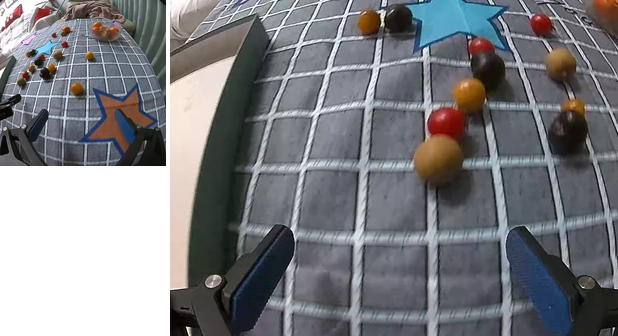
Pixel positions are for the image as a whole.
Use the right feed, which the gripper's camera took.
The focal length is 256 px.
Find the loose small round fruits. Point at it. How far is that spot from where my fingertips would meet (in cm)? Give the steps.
Where the fingertips would meet: pixel (398, 220), depth ≈ 13.1 cm
Loose small round fruits: pixel (473, 94), depth ≈ 15.2 cm
Forward = object depth − fingertip depth = 15.2 − 13.1 = 2.1 cm
Right of the fingertips ≈ 4.7 cm
Down from the fingertips ≈ -7.2 cm
Total distance = √(forward² + right² + down²) = √(2.1² + 4.7² + (-7.2)²) = 8.9 cm
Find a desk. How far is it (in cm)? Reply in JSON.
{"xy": [322, 136], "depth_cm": 16.3}
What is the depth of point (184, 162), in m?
0.161
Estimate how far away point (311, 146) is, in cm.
16.0
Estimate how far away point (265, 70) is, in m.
0.203
